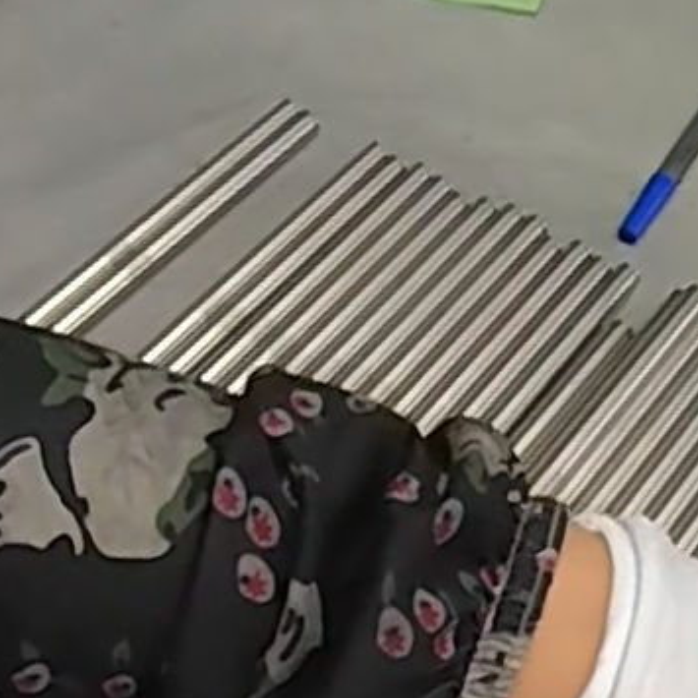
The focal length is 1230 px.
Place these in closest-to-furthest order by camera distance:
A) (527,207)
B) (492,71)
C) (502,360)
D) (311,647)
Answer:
(311,647), (502,360), (527,207), (492,71)

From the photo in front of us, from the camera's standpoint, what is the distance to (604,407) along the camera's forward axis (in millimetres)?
328

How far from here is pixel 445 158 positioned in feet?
1.28

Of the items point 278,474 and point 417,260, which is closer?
point 278,474

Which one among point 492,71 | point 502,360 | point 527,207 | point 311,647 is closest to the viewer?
point 311,647

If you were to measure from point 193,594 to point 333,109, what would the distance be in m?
0.23

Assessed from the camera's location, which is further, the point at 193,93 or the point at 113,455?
the point at 193,93

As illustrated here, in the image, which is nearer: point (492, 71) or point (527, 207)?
point (527, 207)

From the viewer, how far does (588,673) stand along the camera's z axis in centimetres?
22.1

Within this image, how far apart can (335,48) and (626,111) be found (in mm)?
101

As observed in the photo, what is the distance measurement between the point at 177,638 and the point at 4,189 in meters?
0.23

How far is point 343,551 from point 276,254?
0.17 metres

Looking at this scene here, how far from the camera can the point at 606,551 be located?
241mm

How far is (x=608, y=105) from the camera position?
403 millimetres

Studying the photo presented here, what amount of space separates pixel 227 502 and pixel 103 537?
0.072 ft

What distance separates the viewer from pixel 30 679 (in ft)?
0.73

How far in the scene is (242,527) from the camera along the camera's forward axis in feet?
0.71

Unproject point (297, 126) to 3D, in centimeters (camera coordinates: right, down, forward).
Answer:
(-1.6, -7.0, 40.5)

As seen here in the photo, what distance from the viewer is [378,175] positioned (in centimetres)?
38.6

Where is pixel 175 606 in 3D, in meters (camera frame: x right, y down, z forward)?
(-0.031, 0.045, 0.217)

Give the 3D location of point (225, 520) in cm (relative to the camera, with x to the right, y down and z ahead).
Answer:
(-2.2, 3.0, 21.7)

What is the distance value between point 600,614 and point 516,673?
0.02 metres

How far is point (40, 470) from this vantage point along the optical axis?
0.709ft
